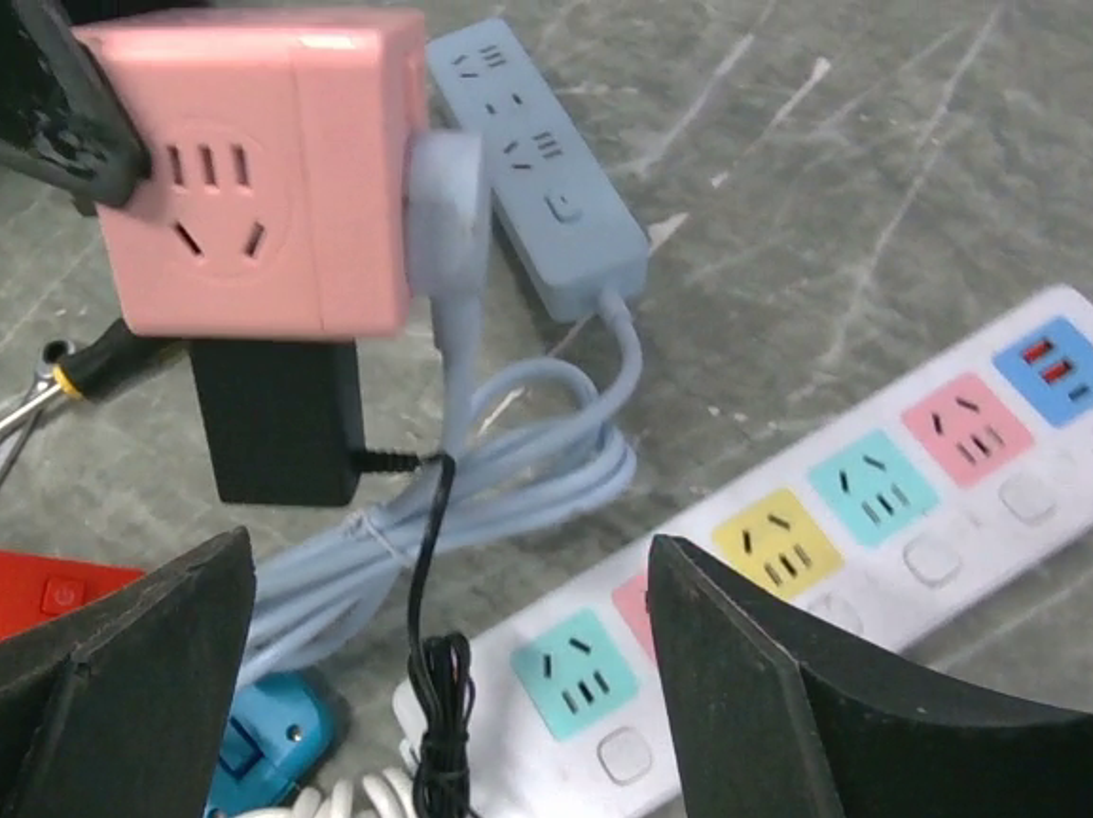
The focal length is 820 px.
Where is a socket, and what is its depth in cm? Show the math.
Pixel: (963, 425)
Endpoints: (935, 393), (1000, 466)
Span in pixels = sqrt((1000 - 935)^2 + (466 - 393)^2) = 98 px
Real span: about 3.4 cm
Depth = focal length * real span / span in pixels = 820 * 3.4 / 98 = 28.4 cm
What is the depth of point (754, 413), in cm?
34.0
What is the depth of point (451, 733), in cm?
24.8
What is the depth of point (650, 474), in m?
0.336
